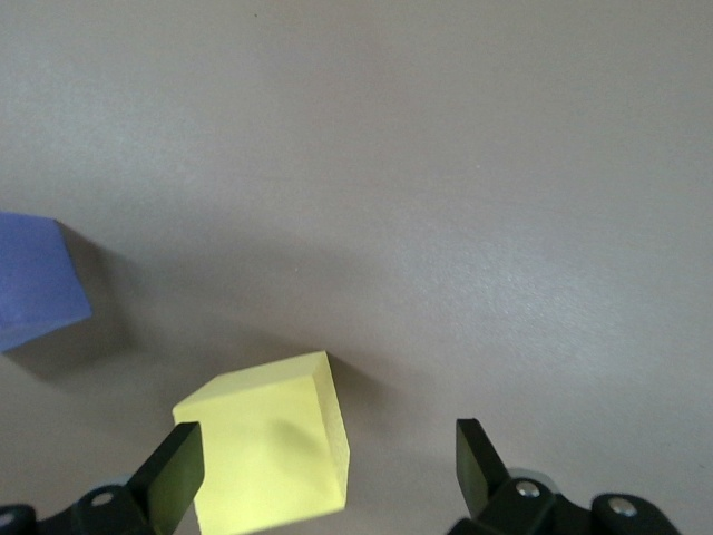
If one person said the purple block seen at 42,298 is left of the yellow block seen at 275,448 and another said the yellow block seen at 275,448 is left of the purple block seen at 42,298, which claim would be right, the second claim or the first claim? The first claim
If the screen darkens row by row starting at the bottom, which of the yellow block seen at 275,448 or the purple block seen at 42,298 goes dark first? The yellow block
Taking rightward in the camera view as positive, is the sideways position of the purple block seen at 42,298 minus that of the gripper negative or positive? Negative
Viewing this photo on a small screen that starts at the top and scrolls down, which of the purple block seen at 42,298 or the yellow block seen at 275,448 comes into view first? The purple block
